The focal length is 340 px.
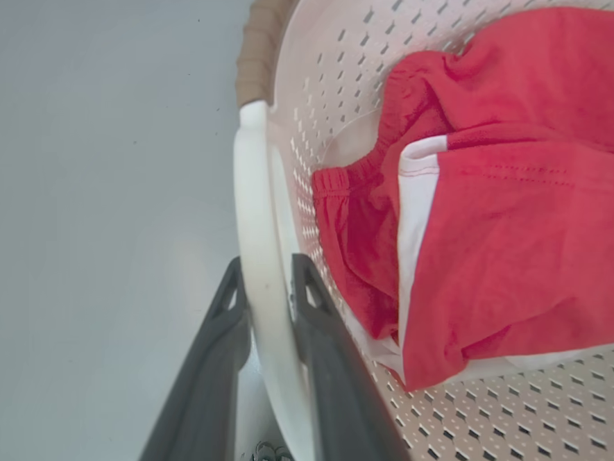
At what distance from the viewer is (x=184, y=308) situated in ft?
0.844

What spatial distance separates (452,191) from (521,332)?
0.081 metres

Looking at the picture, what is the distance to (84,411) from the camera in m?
0.263

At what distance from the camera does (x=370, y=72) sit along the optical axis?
174mm

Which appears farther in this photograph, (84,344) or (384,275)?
(84,344)

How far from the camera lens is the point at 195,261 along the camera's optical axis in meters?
0.255

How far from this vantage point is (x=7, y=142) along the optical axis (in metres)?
0.261

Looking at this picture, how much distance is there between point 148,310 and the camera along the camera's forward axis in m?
0.259

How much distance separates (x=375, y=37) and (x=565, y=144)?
0.304 ft

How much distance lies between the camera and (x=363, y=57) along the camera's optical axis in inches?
6.34

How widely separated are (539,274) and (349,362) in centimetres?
13.9

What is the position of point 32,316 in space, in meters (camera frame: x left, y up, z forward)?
(0.228, -0.072, 0.262)

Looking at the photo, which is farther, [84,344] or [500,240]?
[84,344]

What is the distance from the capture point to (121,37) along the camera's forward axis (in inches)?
9.81

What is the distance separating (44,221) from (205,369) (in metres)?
0.281

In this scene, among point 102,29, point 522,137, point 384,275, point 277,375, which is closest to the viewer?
point 277,375

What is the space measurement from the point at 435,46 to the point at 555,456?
19.6cm

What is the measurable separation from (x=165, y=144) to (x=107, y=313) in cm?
14.2

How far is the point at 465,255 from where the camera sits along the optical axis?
0.560 feet

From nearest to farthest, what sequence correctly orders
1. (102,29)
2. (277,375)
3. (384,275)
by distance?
(277,375)
(384,275)
(102,29)

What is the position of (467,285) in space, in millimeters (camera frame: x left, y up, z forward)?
(-77, -26, 173)

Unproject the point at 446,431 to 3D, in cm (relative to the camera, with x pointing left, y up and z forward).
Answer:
(-6.6, -9.5, 16.9)

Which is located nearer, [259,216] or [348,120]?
[259,216]
